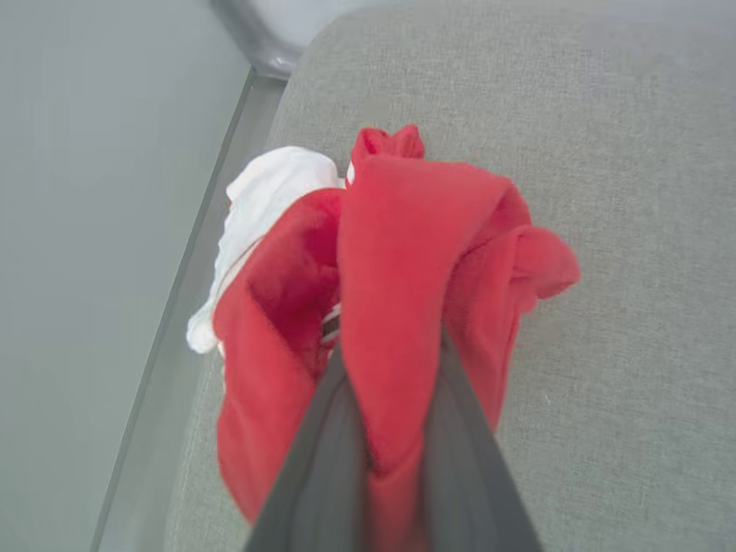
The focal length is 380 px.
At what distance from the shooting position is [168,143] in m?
0.513

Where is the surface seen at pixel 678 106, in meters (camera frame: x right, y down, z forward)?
(0.218, -0.119, 0.230)

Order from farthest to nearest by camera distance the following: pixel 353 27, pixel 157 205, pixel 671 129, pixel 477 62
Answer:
pixel 157 205 > pixel 353 27 > pixel 477 62 > pixel 671 129

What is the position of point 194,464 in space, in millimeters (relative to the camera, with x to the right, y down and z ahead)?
(-117, 127, 266)

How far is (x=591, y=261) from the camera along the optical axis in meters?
0.217

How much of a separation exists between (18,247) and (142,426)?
313mm

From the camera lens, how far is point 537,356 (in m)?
0.214

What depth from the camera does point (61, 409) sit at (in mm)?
461

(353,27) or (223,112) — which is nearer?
(353,27)

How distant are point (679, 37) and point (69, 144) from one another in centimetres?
56.2

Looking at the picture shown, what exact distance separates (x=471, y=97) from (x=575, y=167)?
0.300ft

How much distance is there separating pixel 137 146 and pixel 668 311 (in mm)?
558

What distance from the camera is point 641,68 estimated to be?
0.804 feet

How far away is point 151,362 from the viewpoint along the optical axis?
0.574 m

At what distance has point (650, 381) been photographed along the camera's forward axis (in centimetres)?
19.6

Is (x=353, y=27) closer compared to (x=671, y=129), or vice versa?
(x=671, y=129)

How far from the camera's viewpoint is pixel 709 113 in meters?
0.225
